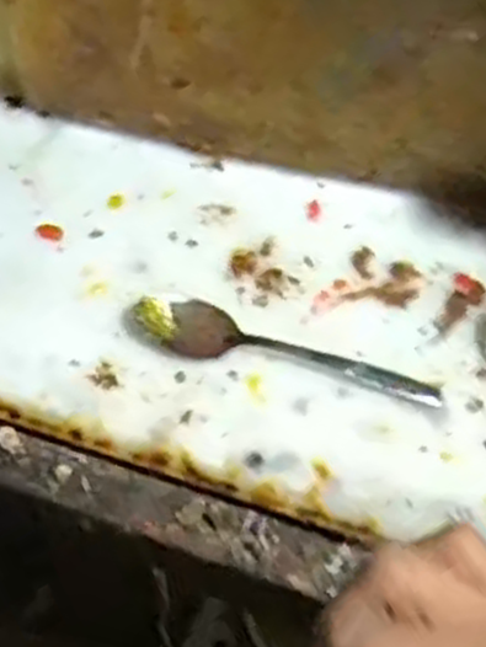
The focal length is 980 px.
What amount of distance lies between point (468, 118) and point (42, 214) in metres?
0.264

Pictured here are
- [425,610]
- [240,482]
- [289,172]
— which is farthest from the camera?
[289,172]

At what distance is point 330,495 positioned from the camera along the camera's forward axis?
0.513 meters

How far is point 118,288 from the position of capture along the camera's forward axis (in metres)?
0.573

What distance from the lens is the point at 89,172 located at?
627 mm

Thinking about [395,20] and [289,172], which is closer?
[395,20]

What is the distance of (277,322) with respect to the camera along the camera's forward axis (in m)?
0.571

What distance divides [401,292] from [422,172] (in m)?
0.082

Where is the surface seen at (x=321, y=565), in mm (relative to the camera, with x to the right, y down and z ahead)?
(40, 121, 506)

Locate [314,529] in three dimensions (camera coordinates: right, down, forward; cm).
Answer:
(3.6, 10.5, 51.0)

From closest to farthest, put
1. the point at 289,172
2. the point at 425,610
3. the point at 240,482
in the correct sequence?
1. the point at 425,610
2. the point at 240,482
3. the point at 289,172

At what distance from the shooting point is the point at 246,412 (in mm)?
536

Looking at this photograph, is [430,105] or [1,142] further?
[1,142]

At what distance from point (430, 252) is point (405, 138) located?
0.073 meters

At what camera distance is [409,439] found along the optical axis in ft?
1.745

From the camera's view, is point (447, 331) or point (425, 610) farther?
point (447, 331)

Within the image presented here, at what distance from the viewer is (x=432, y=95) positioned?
1.829 feet

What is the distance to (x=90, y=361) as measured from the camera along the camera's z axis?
1.800 ft

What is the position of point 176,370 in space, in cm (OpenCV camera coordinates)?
(-3.7, 2.6, 54.9)

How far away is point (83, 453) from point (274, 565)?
116 millimetres

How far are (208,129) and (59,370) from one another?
0.629 ft

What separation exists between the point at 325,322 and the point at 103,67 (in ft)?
0.683

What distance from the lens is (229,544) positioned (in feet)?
1.666
